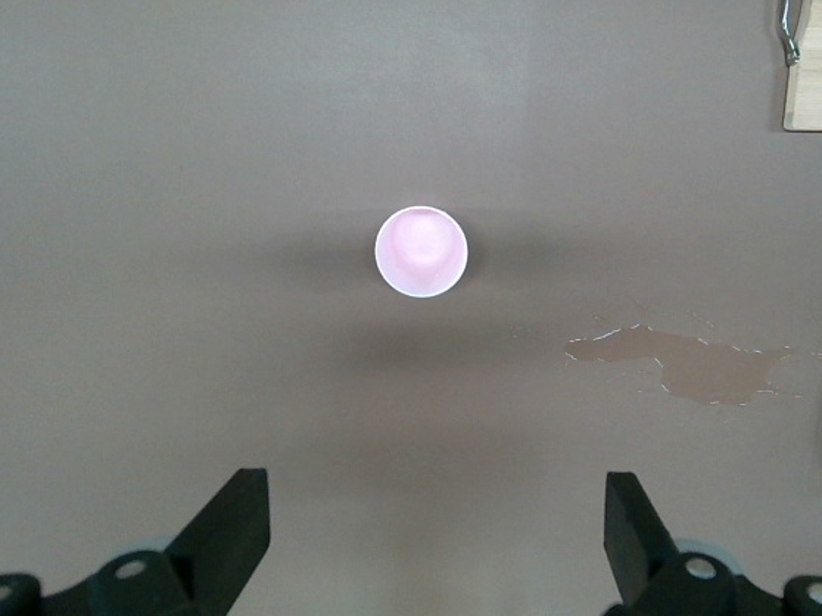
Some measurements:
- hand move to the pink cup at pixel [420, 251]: Left by 4.4 centimeters; up by 4.5 centimeters; forward by 39.1 centimeters.
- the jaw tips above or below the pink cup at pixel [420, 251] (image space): Below.
